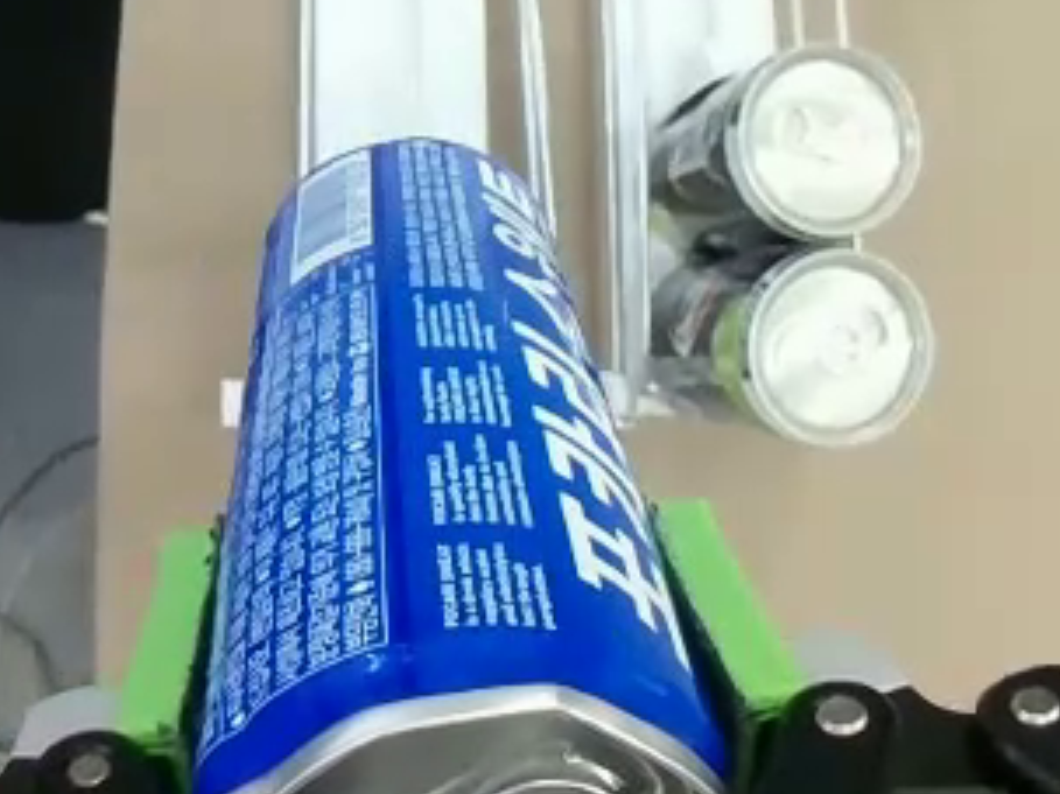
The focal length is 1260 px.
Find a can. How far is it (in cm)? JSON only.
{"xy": [802, 141], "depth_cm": 33.7}
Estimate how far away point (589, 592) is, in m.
0.111
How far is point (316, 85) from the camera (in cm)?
47.9
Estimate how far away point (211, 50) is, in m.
0.480
